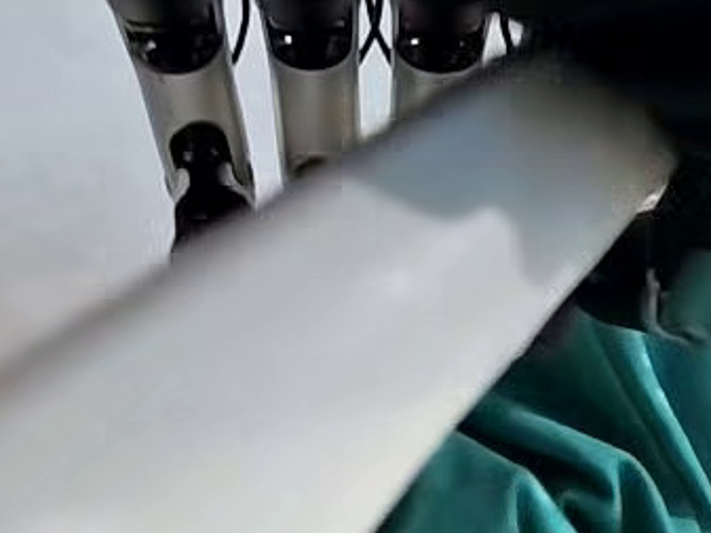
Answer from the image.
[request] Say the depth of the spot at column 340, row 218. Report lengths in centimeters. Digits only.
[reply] 6.8
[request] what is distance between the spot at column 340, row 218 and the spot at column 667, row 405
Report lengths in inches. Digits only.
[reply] 4.8
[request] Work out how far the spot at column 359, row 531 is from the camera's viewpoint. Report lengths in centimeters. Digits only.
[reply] 6.7
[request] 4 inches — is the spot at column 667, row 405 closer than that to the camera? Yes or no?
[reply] No
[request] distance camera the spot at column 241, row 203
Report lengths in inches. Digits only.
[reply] 5.7
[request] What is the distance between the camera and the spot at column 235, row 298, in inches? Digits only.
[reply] 2.5
